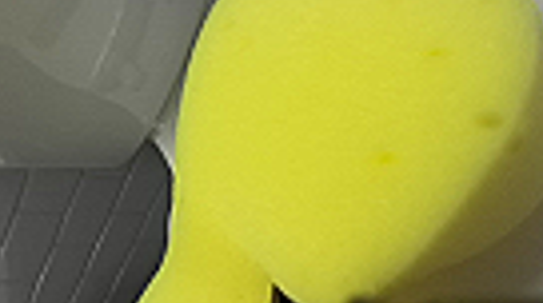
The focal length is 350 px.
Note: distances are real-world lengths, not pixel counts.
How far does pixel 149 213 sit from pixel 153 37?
0.502m

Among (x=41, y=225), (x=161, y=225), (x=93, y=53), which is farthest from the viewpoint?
(x=161, y=225)

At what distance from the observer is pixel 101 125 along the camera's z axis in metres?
0.350

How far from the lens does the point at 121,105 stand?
0.346m

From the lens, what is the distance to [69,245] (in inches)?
26.01

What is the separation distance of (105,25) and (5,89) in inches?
3.82

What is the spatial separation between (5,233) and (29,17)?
0.482 metres

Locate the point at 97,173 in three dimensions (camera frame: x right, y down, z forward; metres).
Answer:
(-0.313, 0.040, 0.610)

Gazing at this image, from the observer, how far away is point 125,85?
13.13 inches

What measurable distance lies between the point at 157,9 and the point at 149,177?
0.439 metres

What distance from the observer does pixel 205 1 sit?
0.339m

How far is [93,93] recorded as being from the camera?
32.0cm

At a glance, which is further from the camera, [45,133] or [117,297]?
[117,297]

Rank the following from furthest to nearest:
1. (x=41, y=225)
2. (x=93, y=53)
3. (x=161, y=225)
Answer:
(x=161, y=225), (x=41, y=225), (x=93, y=53)

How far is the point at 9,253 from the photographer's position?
0.594 metres

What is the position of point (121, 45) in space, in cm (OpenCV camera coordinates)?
(-13.8, -9.8, 31.0)

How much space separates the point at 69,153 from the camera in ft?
1.184

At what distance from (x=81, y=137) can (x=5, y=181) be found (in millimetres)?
286

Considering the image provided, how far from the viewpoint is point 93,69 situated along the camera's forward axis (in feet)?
1.003

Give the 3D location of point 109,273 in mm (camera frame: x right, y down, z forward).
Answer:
(-361, 272, 765)

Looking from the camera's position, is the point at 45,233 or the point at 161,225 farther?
the point at 161,225

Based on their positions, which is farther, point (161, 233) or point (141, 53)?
point (161, 233)

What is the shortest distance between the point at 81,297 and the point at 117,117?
1.961ft
